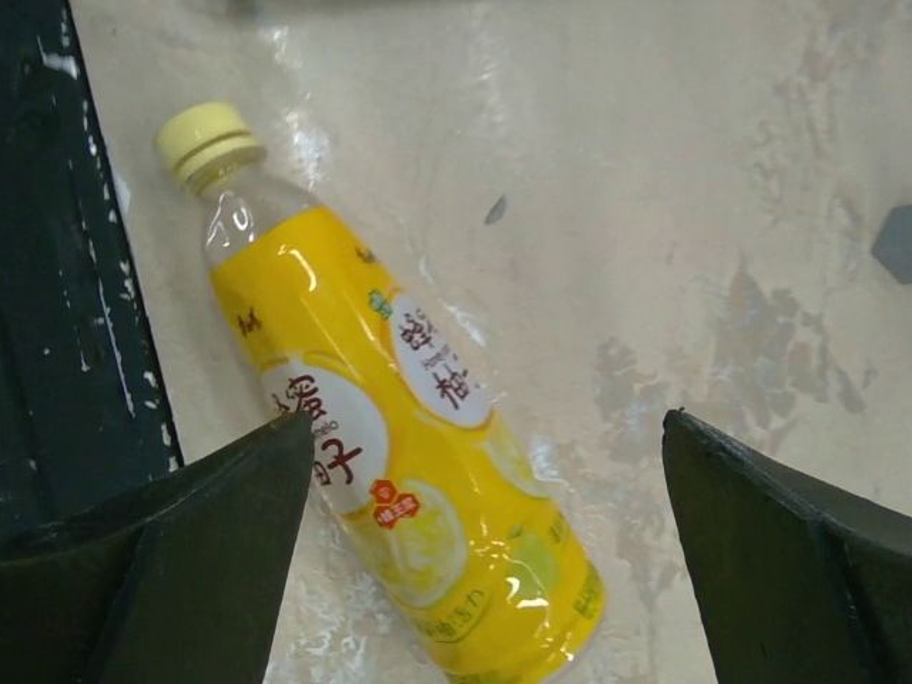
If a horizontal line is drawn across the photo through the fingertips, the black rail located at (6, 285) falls above it.
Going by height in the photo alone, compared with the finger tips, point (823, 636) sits lower.
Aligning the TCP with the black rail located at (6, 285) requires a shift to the left.
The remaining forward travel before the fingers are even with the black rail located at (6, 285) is 7.2 centimetres.
